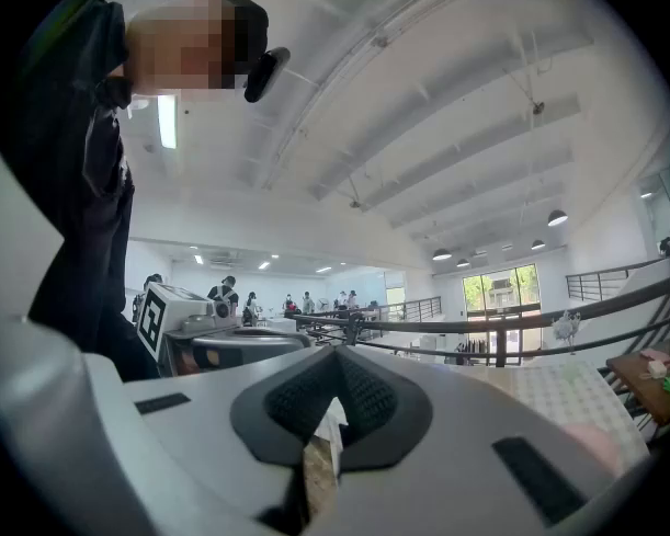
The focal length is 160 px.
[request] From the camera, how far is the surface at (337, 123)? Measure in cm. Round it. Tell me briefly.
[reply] The surface at (337, 123) sits about 201 centimeters away.
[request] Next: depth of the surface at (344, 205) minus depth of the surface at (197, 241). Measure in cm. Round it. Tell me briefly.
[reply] By about 179 centimeters.
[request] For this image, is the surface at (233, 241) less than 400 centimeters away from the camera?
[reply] yes
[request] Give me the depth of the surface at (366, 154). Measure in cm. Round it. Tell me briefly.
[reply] About 249 centimeters.
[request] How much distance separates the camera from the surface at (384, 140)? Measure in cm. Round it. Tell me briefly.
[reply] It's roughly 219 centimeters from the lens.
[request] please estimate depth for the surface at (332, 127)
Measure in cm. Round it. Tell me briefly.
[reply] Close to 208 centimeters.
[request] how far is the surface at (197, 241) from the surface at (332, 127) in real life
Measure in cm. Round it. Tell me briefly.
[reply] approx 286 centimeters
